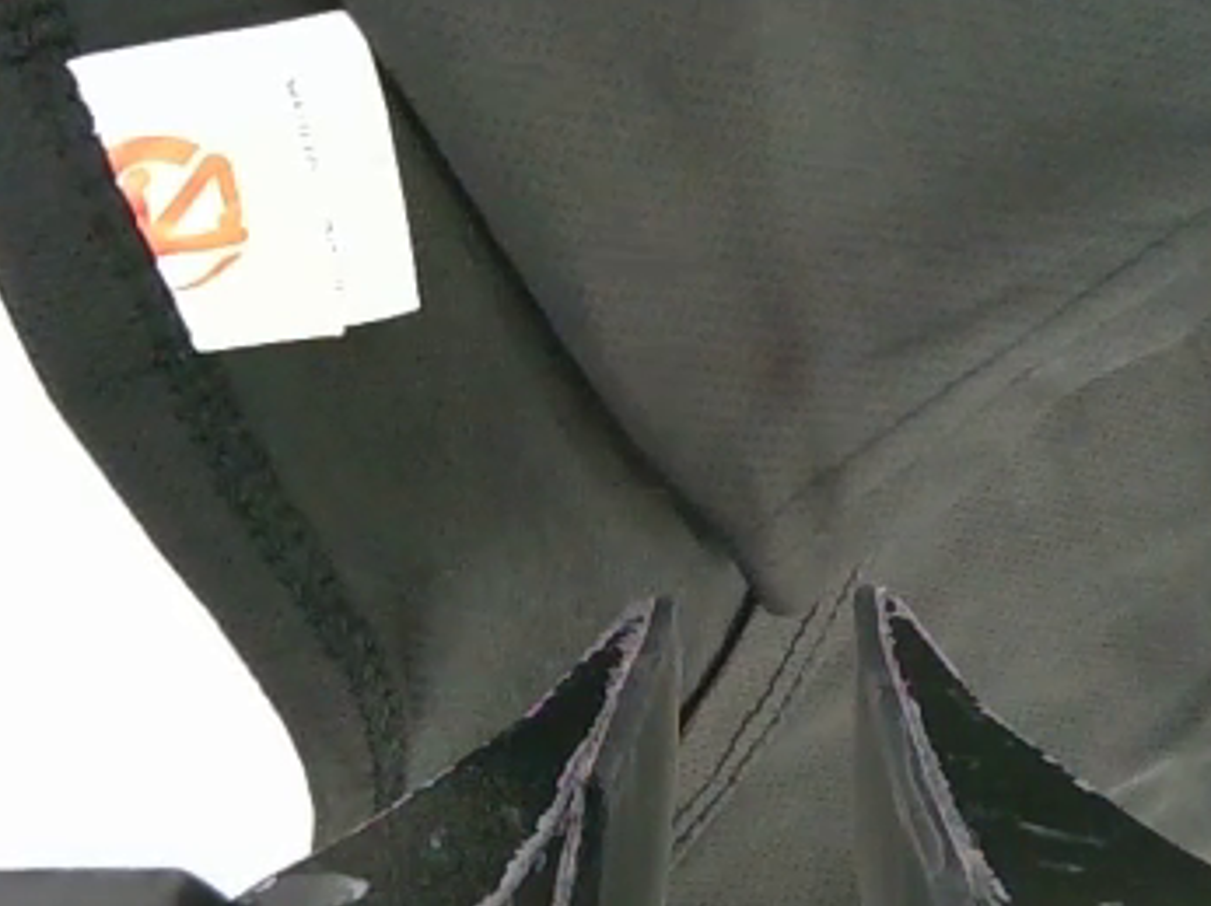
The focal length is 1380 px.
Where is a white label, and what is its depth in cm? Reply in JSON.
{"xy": [246, 180], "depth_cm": 13.0}
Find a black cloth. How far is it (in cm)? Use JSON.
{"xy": [1034, 141], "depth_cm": 16.9}
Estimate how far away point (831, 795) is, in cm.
20.5
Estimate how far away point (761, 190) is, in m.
0.16
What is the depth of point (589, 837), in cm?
8.7
